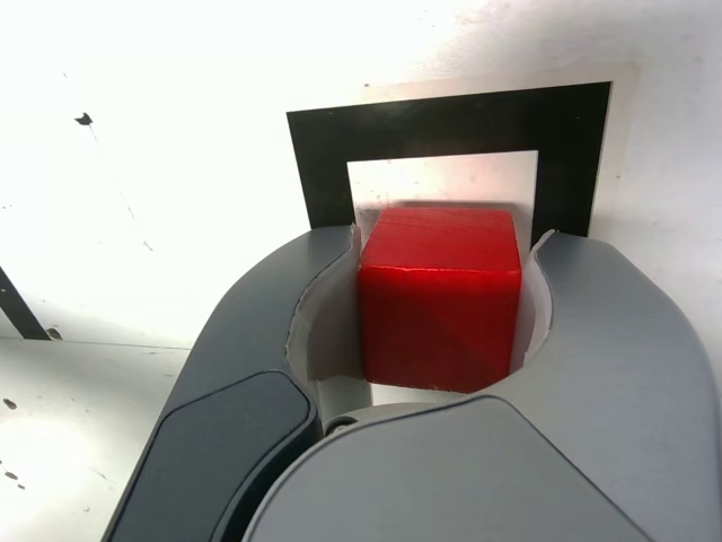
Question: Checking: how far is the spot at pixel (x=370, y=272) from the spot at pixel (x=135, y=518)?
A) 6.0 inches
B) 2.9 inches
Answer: B

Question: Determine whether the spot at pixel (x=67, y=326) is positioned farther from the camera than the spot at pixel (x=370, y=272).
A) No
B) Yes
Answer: B

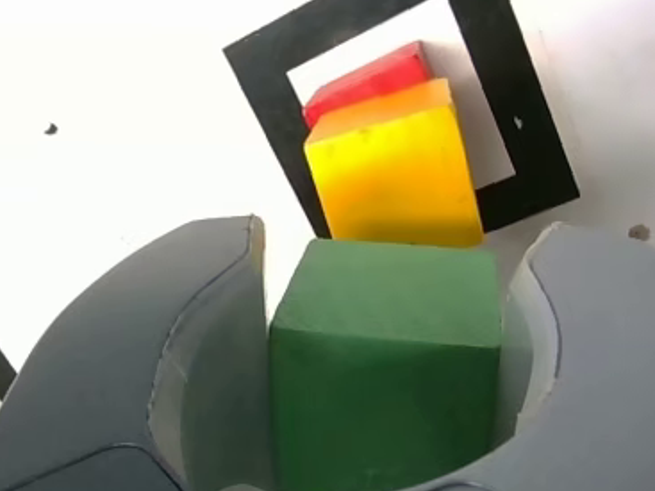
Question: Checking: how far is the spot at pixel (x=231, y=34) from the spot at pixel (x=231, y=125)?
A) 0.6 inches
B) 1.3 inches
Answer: B

